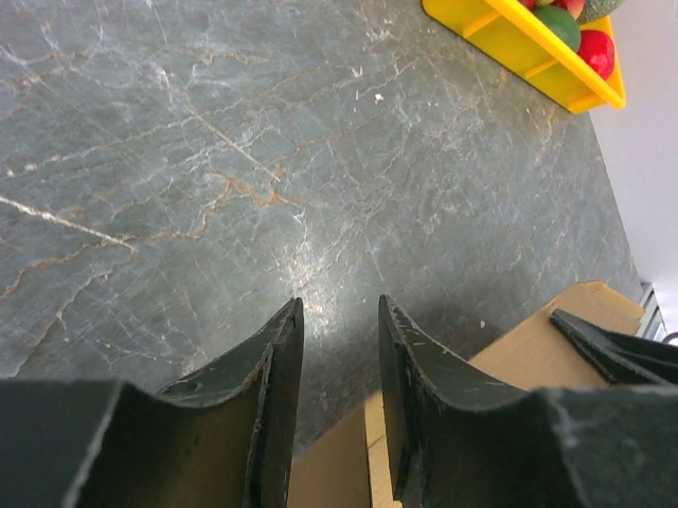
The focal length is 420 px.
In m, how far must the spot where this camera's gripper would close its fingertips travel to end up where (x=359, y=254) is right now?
0.126

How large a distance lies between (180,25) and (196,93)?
3.7 cm

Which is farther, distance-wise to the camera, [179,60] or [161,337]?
[179,60]

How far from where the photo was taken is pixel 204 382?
7.6 cm

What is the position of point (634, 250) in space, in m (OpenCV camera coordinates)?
(0.483, -0.008, 0.688)

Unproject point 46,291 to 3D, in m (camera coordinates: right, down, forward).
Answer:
(-0.117, 0.014, 0.161)

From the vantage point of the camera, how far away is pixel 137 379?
0.176 m

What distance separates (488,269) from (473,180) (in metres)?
0.083

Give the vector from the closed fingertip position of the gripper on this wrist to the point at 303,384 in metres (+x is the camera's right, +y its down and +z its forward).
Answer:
(-0.021, 0.052, 0.080)

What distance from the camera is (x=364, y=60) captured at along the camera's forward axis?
1.018 feet

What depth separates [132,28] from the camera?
200 millimetres

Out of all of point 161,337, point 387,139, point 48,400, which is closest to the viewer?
point 48,400

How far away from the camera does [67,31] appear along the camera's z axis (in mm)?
181

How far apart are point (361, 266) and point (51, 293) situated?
16.8 centimetres

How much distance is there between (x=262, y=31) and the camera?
0.252 metres

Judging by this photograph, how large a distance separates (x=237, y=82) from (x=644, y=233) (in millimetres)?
704

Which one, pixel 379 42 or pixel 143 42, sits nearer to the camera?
pixel 143 42

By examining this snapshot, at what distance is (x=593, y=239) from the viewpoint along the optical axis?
1.844 feet

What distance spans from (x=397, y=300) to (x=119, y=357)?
6.91 inches

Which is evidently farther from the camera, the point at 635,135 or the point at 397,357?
the point at 635,135

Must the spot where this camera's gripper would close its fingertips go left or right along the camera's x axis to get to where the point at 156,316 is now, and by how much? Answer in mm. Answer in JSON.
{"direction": "left", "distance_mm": 83}

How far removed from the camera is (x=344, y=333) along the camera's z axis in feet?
0.832

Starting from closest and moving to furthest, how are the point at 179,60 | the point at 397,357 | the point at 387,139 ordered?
the point at 397,357 → the point at 179,60 → the point at 387,139

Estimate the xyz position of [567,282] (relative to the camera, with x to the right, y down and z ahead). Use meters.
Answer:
(0.259, 0.032, 0.482)

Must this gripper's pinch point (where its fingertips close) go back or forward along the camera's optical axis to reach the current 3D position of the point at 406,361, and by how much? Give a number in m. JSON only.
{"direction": "back", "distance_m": 0.058}

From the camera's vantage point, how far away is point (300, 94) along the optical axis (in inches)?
10.36

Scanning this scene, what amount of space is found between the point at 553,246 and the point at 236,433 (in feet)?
1.597
